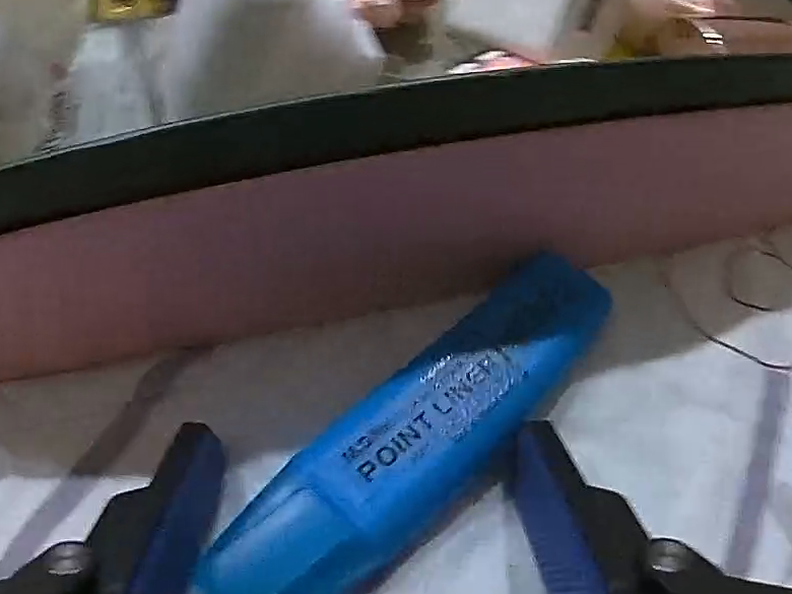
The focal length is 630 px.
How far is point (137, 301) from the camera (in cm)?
12.1
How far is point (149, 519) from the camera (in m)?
0.086
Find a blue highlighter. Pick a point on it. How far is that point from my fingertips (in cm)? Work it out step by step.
Where the fingertips would meet: at (359, 436), depth ≈ 13.1 cm
Blue highlighter: at (344, 510), depth ≈ 9.6 cm
Forward = object depth - fingertip depth = 9.6 - 13.1 = -3.5 cm
Right of the fingertips ≈ -0.2 cm
Down from the fingertips ≈ 0.4 cm
Straight-line distance = √(forward² + right² + down²) = √((-3.5)² + (-0.2)² + 0.4²) = 3.5 cm
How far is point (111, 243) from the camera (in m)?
0.107
